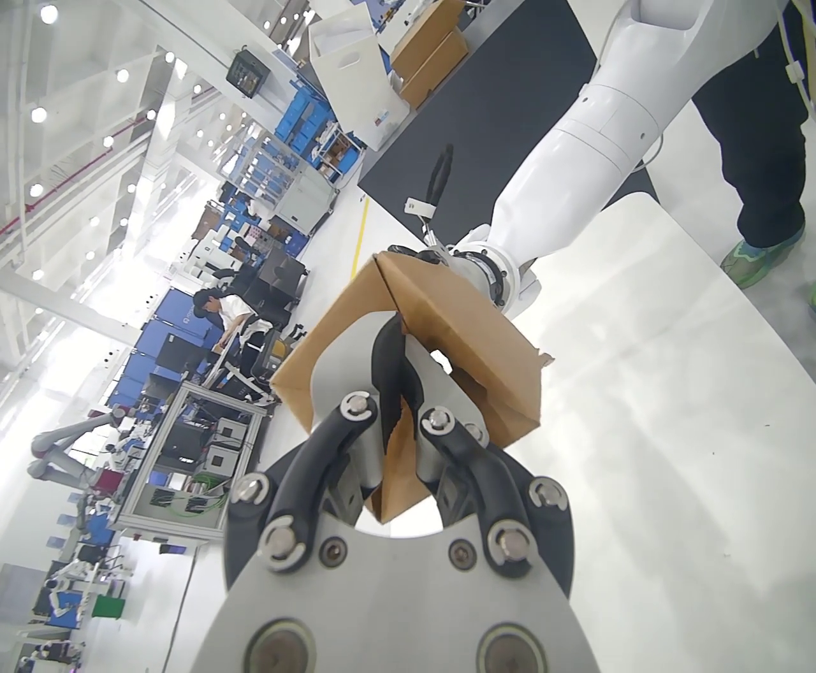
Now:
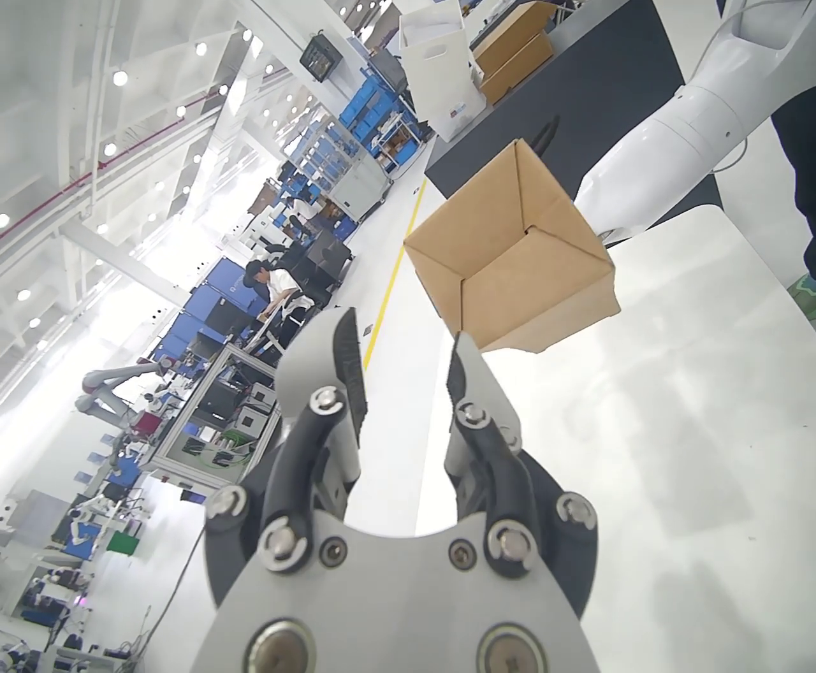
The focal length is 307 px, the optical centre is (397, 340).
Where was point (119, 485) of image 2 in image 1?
[94, 547]
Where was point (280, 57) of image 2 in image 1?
[205, 76]
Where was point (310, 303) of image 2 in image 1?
[268, 326]
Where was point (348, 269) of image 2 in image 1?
[304, 284]
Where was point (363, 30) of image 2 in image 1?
[290, 43]
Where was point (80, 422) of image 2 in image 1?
[39, 487]
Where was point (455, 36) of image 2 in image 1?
[367, 42]
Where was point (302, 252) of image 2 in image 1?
[253, 273]
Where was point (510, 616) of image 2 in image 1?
on the gripper
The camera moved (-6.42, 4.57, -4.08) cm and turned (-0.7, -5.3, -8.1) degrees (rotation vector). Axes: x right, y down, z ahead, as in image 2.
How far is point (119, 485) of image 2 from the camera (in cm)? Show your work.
Same point in image 1: (94, 547)
Lens distortion: too large to triangulate
Depth ≈ 585.9 cm
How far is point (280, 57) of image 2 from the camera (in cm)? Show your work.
Same point in image 1: (205, 76)
Lens distortion: too large to triangulate
Depth ≈ 551.6 cm
